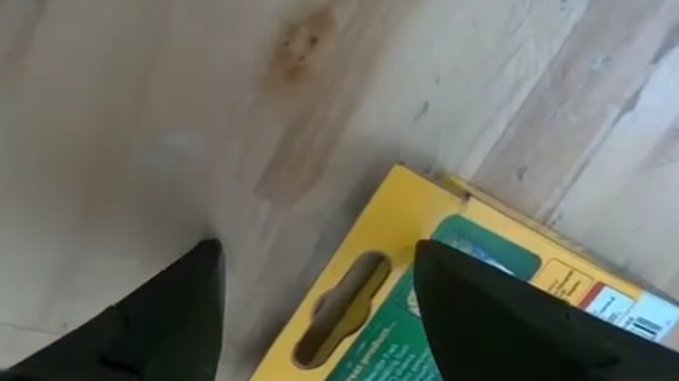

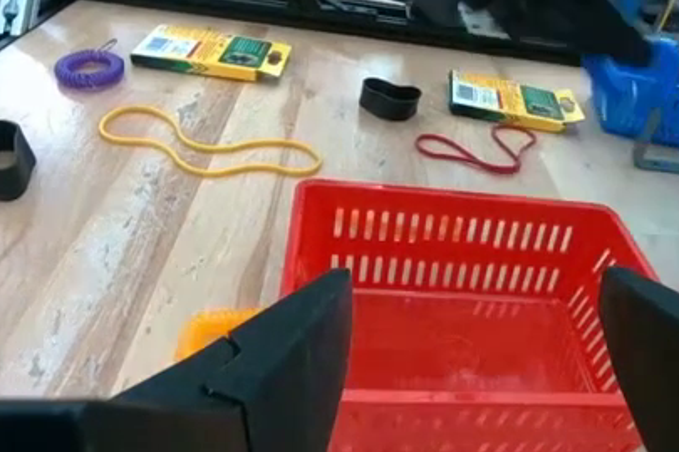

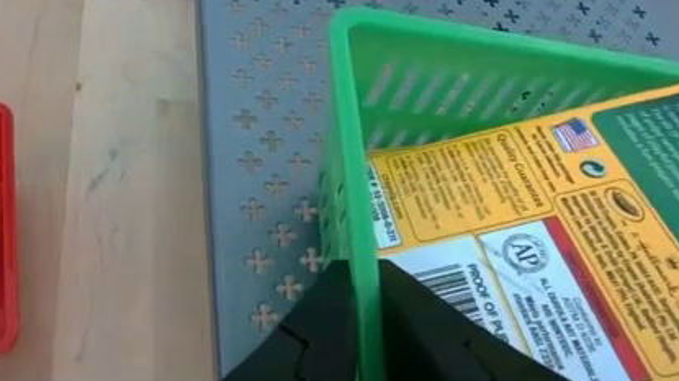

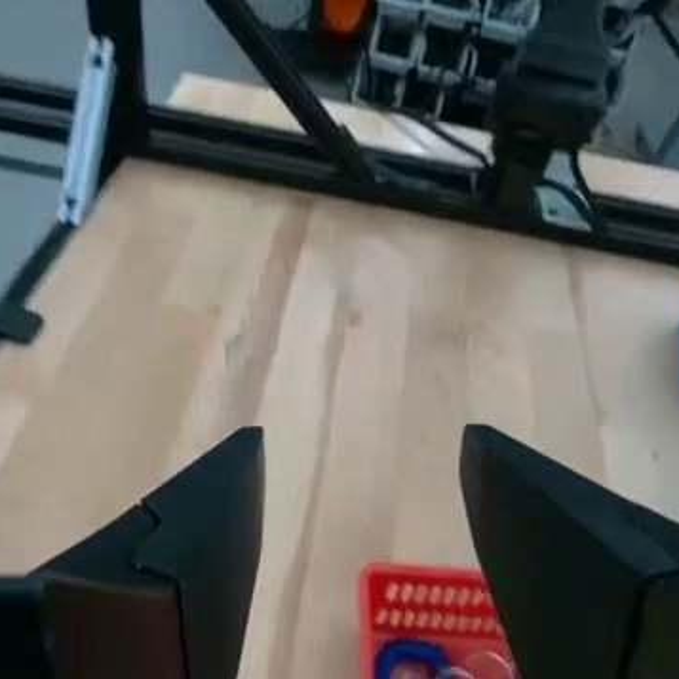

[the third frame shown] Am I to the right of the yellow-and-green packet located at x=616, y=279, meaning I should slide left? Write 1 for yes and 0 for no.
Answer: 0
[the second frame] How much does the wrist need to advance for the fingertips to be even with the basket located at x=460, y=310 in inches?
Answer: 5.4 in.
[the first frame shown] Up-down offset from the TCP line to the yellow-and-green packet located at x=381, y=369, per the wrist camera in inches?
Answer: Down: 1.2 in.
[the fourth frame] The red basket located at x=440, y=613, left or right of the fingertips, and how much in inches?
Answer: Right: 2.3 in.
